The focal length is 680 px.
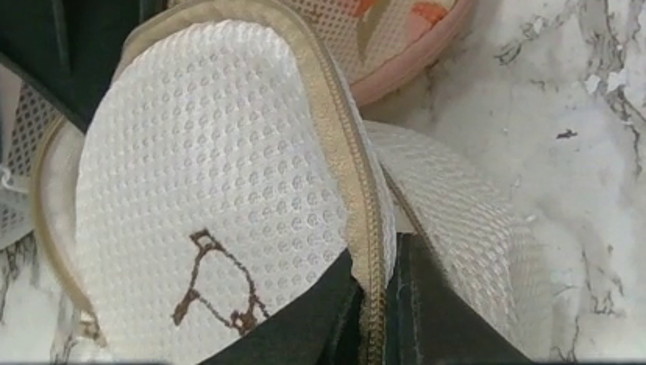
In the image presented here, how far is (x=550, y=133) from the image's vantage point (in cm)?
29.3

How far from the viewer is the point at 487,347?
8.3cm

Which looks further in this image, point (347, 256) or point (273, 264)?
point (273, 264)

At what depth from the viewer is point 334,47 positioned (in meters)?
0.295

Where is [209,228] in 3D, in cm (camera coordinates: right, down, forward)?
(-2.7, 1.1, 17.1)

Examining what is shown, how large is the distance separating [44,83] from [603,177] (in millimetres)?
217

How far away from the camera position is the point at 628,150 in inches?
11.01

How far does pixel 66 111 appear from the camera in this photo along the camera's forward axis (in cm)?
21.1

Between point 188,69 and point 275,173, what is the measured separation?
3.5 centimetres

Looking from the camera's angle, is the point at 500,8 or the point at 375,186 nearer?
the point at 375,186

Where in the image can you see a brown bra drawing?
[219, 284]

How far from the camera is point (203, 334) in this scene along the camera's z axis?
18.0 cm

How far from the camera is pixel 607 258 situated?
276mm

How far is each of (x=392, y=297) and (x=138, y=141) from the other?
0.326ft

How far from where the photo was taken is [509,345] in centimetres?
8.3

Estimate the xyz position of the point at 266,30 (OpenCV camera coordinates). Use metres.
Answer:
(-0.012, -0.034, 0.154)

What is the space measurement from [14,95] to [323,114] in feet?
0.675

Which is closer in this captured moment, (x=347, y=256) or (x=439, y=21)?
(x=347, y=256)
